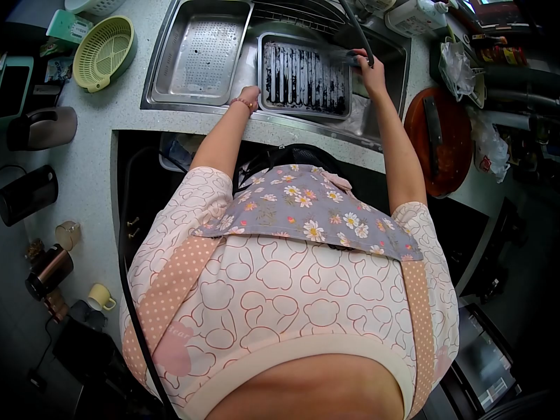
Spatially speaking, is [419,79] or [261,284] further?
[419,79]

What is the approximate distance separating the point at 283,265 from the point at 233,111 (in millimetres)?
372

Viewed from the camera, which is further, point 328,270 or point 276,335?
point 328,270

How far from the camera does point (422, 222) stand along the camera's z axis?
0.965ft

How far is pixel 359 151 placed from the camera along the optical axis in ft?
1.952

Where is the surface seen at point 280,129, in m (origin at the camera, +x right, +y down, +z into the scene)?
(0.003, -0.214, 0.547)

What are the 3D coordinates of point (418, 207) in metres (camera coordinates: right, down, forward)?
(0.238, -0.006, 0.315)

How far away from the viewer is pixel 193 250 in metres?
0.170

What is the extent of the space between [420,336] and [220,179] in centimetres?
33.5

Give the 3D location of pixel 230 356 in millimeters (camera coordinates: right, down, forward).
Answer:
(-35, 108, 129)

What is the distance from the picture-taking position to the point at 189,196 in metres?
0.264

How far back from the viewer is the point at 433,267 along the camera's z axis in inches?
9.20

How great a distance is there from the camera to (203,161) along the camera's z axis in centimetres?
33.7

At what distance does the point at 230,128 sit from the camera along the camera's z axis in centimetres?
39.4

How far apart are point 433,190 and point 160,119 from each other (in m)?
0.905

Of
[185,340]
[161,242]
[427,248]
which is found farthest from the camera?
[427,248]

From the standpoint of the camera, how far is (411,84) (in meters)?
0.527

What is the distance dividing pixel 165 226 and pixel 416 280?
0.277 meters

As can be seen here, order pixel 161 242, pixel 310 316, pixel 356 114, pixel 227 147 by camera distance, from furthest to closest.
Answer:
pixel 356 114 → pixel 227 147 → pixel 161 242 → pixel 310 316

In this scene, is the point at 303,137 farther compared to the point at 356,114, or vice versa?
the point at 356,114

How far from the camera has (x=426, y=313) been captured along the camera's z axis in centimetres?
16.9

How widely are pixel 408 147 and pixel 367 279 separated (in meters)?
0.302

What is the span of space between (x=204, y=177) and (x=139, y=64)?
47.0cm
